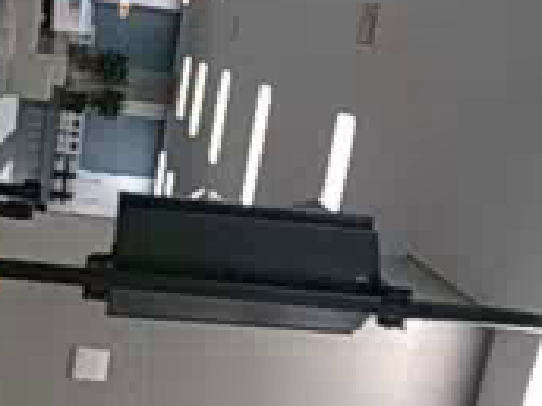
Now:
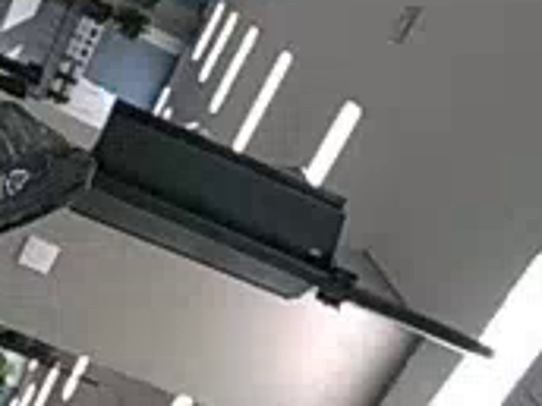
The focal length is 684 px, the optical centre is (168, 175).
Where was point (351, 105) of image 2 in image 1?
[344, 117]
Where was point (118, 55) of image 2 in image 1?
[106, 137]
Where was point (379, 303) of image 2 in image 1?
[441, 310]
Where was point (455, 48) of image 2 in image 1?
[423, 33]
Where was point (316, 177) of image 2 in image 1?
[334, 201]
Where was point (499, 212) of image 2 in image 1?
[524, 178]
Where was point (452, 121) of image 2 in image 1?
[445, 103]
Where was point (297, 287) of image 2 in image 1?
[355, 320]
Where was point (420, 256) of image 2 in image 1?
[463, 244]
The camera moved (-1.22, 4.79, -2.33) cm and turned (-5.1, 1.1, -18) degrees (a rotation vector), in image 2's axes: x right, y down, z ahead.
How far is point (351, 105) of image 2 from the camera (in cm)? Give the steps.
Same point in image 1: (344, 117)
Lens distortion: small
Corrected for the turn = (344, 117) rotated by (5.1, -1.1, 18) degrees = (350, 112)
Disparity in y = 112 − 105 = 7 px, too small to triangulate
Estimated depth ≈ 445.6 cm
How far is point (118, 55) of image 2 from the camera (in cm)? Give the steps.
Same point in image 1: (106, 137)
Lens distortion: small
Corrected for the turn = (106, 137) rotated by (5.1, -1.1, 18) degrees = (117, 57)
Disparity in y = 57 − 55 = 2 px, too small to triangulate
Estimated depth ≈ 1195.1 cm
